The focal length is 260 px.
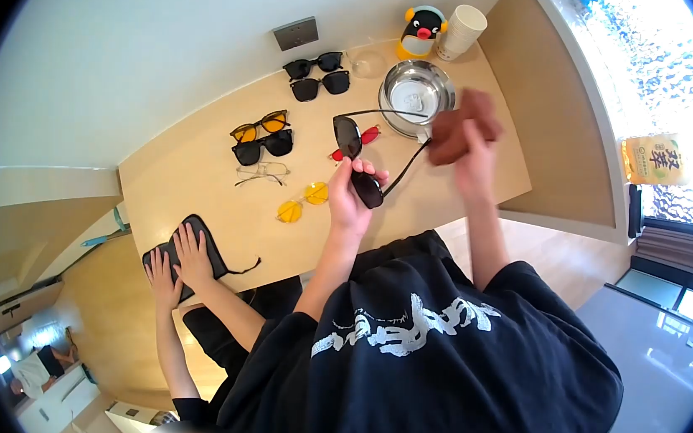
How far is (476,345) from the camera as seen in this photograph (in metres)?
0.183

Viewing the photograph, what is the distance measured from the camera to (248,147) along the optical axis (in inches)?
21.50

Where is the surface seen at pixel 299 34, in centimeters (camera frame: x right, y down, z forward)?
(-9.6, -36.2, 41.2)

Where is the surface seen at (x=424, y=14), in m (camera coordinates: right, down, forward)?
(0.146, -0.386, 0.360)

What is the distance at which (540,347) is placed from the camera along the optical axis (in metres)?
0.155

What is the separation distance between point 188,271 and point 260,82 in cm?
49.9

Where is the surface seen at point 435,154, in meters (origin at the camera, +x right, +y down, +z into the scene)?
(0.143, -0.101, 0.388)

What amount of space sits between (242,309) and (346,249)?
0.347 meters

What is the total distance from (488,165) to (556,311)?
232 mm

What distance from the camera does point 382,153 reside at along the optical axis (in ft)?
1.841

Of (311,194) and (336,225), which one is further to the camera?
(311,194)

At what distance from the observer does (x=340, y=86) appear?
0.734 metres

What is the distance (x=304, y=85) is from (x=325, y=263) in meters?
0.412

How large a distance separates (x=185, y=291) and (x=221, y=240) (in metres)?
0.186

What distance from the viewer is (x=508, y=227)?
4.176 feet

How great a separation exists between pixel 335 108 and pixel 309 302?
41.9cm

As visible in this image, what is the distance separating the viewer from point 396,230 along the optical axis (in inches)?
22.79

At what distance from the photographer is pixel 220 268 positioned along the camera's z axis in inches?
23.03

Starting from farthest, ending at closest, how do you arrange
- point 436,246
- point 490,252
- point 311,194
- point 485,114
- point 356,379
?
point 311,194, point 436,246, point 490,252, point 485,114, point 356,379

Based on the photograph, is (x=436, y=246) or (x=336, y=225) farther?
(x=436, y=246)

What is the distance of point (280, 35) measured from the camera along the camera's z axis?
404mm

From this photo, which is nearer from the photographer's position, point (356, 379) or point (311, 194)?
point (356, 379)

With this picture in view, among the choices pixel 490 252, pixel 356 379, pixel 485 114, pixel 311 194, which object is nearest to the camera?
pixel 356 379
